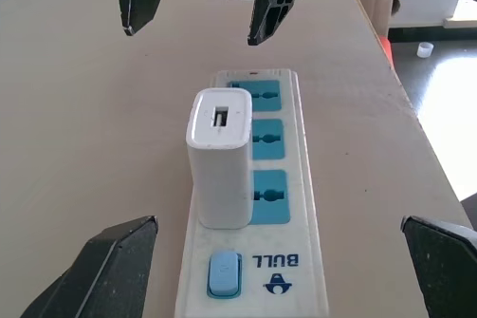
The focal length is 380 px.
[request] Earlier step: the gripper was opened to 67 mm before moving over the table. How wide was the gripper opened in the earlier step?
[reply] 67 mm
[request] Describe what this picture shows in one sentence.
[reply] A white USB charger stands on a white and blue power strip on a table, with dark gripper fingers at the edges of the view.
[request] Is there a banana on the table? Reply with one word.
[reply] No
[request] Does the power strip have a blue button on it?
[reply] Yes, it does.
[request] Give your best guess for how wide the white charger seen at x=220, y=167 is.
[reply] about 22 mm
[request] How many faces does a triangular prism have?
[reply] Five faces
